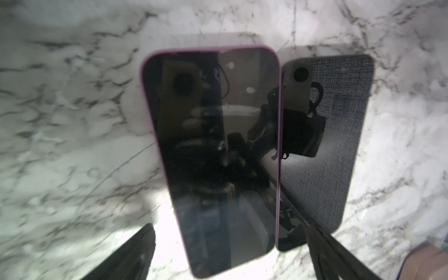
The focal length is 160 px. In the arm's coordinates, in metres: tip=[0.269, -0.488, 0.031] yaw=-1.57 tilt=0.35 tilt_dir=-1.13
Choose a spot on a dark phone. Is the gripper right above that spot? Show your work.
Dark phone: pixel (339, 145)
Spot straight below the gripper: (223, 218)
Offset right in the image: about 0.094 m
Offset up in the image: about 0.040 m
Image right, in the arm's axes = (cos(yaw), sin(yaw)) = (cos(-1.57), sin(-1.57)) = (0.001, -1.000)
Image up, in the arm's axes = (-sin(yaw), cos(yaw)) = (1.000, 0.001)
Move = offset right * image right + offset up * image up = 0.094 * (0.001, -1.000) + 0.040 * (1.000, 0.001) = (0.040, -0.094) m
Target = tip + move = (0.269, -0.488) + (0.040, -0.094) = (0.309, -0.582) m
Distance to move = sqrt(0.040^2 + (-0.094)^2) = 0.102 m
Lined up (within 0.02 m)? 0.102 >= 0.02, so no
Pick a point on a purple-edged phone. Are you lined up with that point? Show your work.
Purple-edged phone: pixel (212, 149)
Spot straight below the gripper: (223, 218)
Offset right in the image: about -0.006 m
Offset up in the image: about 0.047 m
Image right, in the arm's axes = (cos(yaw), sin(yaw)) = (cos(-1.57), sin(-1.57)) = (0.001, -1.000)
Image up, in the arm's axes = (-sin(yaw), cos(yaw)) = (1.000, 0.001)
Move = offset right * image right + offset up * image up = -0.006 * (0.001, -1.000) + 0.047 * (1.000, 0.001) = (0.047, 0.006) m
Target = tip + move = (0.269, -0.488) + (0.047, 0.006) = (0.316, -0.482) m
Distance to move = sqrt(0.047^2 + 0.006^2) = 0.047 m
Lined up (within 0.02 m)? 0.047 >= 0.02, so no
